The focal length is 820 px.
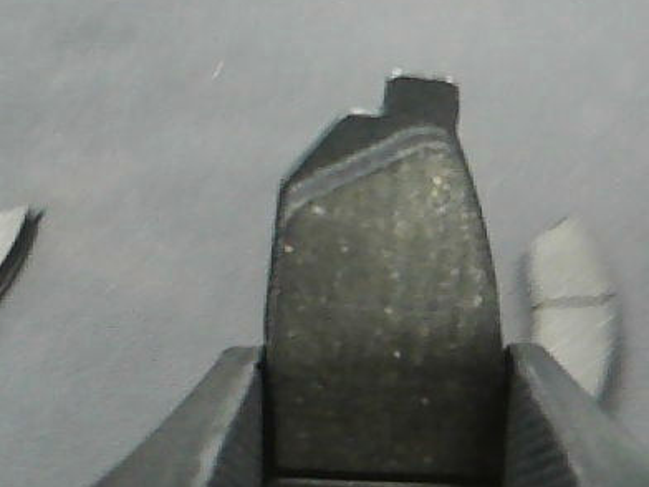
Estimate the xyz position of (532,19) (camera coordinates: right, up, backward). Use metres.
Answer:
(0.138, 0.149, -0.530)

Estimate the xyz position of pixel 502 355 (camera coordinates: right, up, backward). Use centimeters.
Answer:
(2.6, -1.7, -12.0)

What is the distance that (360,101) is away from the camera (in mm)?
511

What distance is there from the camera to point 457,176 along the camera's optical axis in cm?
12.2

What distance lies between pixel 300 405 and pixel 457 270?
3.0cm

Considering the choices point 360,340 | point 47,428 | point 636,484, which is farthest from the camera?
point 47,428

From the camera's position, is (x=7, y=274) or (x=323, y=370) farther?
(x=7, y=274)

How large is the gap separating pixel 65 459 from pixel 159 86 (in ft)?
0.895

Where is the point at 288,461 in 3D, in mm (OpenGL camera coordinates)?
(-5, -31, -120)

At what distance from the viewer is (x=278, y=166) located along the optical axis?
49.0cm

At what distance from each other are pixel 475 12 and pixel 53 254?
0.313 metres

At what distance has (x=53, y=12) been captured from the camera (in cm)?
67.1

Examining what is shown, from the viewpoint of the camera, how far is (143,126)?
545 mm

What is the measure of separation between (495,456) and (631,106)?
38.2 centimetres

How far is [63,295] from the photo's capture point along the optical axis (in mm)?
461

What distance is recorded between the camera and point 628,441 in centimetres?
9.3

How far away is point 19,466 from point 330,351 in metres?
0.323

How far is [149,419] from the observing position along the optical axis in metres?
0.396

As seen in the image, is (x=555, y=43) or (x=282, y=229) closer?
(x=282, y=229)

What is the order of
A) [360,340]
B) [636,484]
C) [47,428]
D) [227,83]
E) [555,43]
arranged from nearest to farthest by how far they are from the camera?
[636,484], [360,340], [47,428], [555,43], [227,83]

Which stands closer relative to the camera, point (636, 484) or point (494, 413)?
point (636, 484)

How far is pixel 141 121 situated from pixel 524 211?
265 mm

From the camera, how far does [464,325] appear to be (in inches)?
4.71
